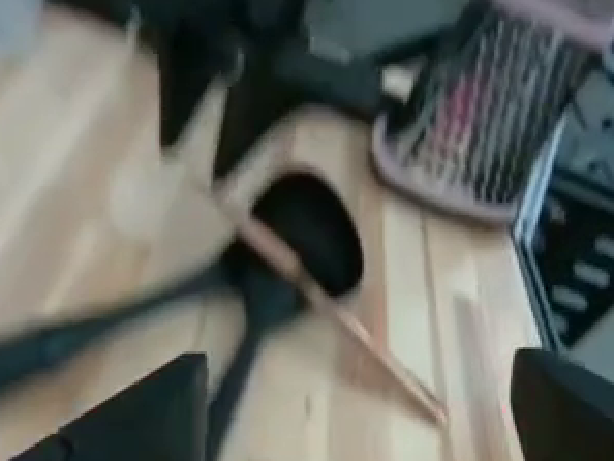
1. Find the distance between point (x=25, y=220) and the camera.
The depth is 42.9 cm.
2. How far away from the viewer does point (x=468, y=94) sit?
I'd say 59.2 cm.
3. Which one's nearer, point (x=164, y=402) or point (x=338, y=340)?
That's point (x=164, y=402).
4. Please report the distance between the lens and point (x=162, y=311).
It's 40.3 cm away.
